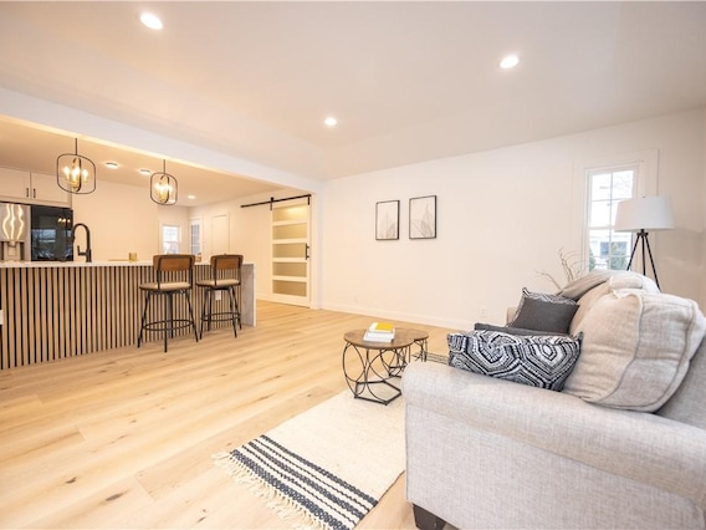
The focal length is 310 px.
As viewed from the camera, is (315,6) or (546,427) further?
(315,6)

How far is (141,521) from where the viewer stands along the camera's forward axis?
118 cm

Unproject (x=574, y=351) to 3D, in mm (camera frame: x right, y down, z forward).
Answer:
(744, 291, 1057)

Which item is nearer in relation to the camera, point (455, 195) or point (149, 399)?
point (149, 399)

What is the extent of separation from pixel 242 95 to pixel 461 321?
390cm

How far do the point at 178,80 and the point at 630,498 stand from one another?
12.8ft

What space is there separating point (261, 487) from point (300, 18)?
280 cm

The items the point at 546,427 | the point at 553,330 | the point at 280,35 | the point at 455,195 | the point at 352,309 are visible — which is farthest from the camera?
the point at 352,309

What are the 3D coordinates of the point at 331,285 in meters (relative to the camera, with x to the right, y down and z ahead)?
(-0.43, 0.40, 5.94)

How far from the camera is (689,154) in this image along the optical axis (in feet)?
10.2

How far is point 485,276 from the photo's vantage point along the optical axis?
4260mm

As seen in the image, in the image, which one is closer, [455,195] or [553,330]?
[553,330]

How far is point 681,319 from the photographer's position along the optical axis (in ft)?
2.79

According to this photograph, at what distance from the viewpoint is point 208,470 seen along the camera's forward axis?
1.46m

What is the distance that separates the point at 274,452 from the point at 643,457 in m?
1.49

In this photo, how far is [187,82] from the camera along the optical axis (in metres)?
2.90

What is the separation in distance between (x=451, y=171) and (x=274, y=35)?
3028 mm

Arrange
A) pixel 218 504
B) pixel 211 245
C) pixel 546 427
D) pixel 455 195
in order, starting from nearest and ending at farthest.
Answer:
pixel 546 427 < pixel 218 504 < pixel 455 195 < pixel 211 245

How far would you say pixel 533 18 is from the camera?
2.13 meters

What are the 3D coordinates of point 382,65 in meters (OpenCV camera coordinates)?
(0.24, -1.70, 2.65)

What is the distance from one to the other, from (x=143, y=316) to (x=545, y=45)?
4.59 meters

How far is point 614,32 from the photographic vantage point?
88.3 inches

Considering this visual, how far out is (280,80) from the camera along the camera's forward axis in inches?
114
